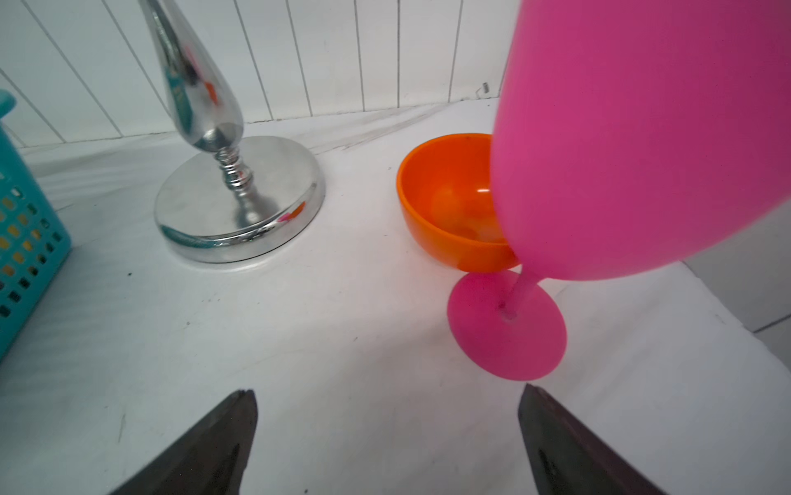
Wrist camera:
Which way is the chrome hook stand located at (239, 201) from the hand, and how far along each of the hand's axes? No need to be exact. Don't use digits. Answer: One hundred twenty-six millimetres to the left, fifteen millimetres up, one hundred sixty-four millimetres forward.
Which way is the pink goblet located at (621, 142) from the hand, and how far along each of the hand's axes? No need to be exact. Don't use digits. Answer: Fifty-four millimetres to the right, eighty millimetres up, five millimetres forward.
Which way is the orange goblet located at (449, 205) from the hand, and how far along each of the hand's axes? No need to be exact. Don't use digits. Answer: Fifty-one millimetres to the right, fourteen millimetres up, one hundred sixty millimetres forward.
